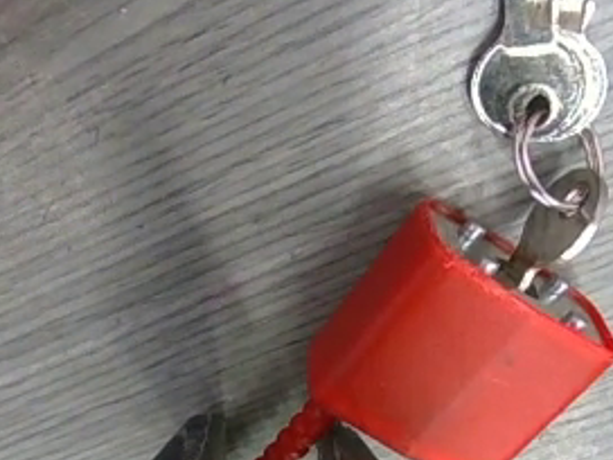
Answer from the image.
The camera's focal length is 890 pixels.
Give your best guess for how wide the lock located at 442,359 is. Approx. 33 mm.
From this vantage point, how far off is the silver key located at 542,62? Approx. 117 mm.
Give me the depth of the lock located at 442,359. Approx. 118 mm.
